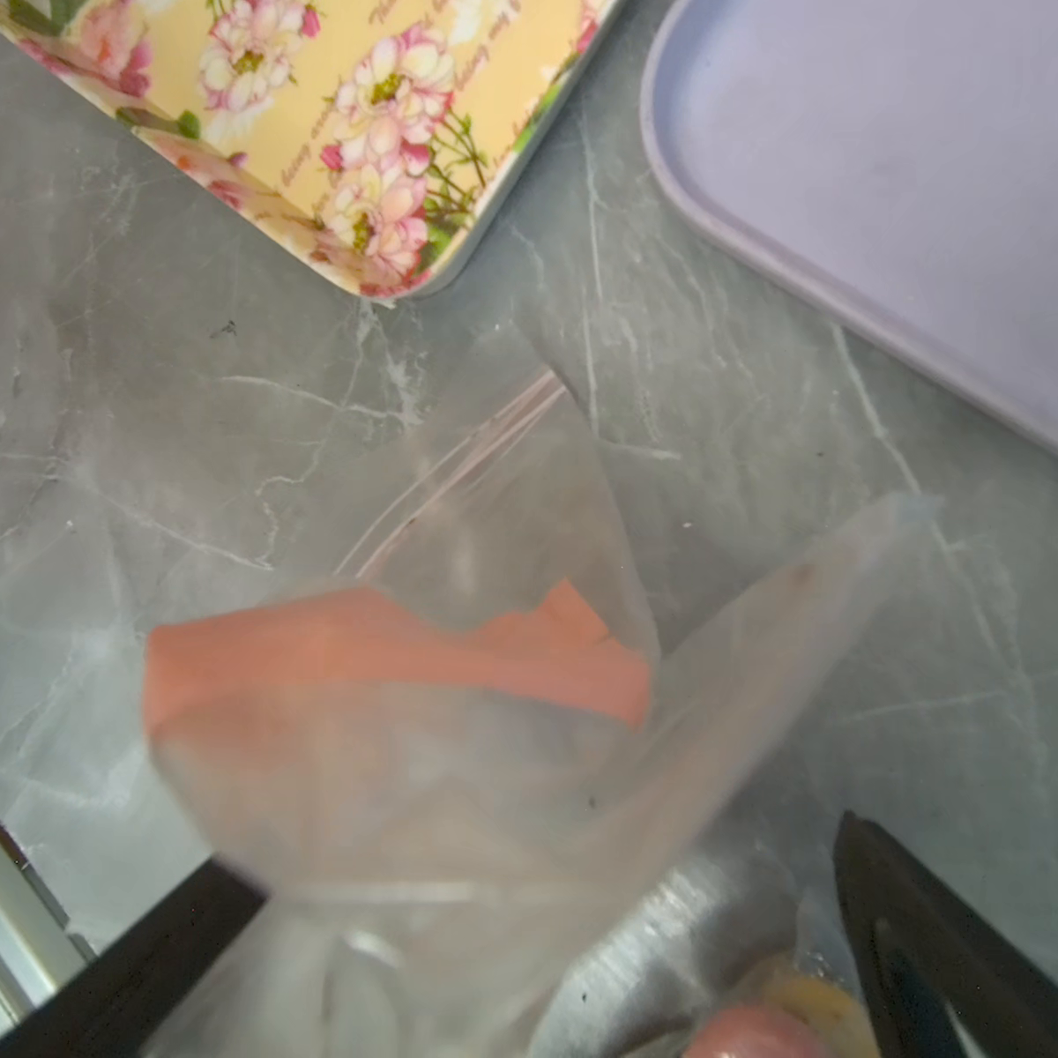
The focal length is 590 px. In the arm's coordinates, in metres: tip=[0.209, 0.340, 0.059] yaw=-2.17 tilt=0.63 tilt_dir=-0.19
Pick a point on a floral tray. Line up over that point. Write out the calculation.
Floral tray: at (352, 119)
Spot straight below the gripper: (617, 772)
Gap right in the image ~ -0.074 m
Gap up in the image ~ 0.162 m
Image right, in the arm's axes = (cos(yaw), sin(yaw)) = (cos(-2.17), sin(-2.17)) = (-0.564, -0.826)
Image up, in the arm's axes = (-sin(yaw), cos(yaw)) = (0.826, -0.564)
Move = gap right * image right + gap up * image up = -0.074 * (-0.564, -0.826) + 0.162 * (0.826, -0.564) = (0.176, -0.030) m
New position = tip + move = (0.209, 0.340) + (0.176, -0.030) = (0.385, 0.310) m
Length of the move = sqrt(0.176**2 + (-0.030)**2) = 0.179 m
Lined up already (within 0.02 m)? 0.179 >= 0.02, so no
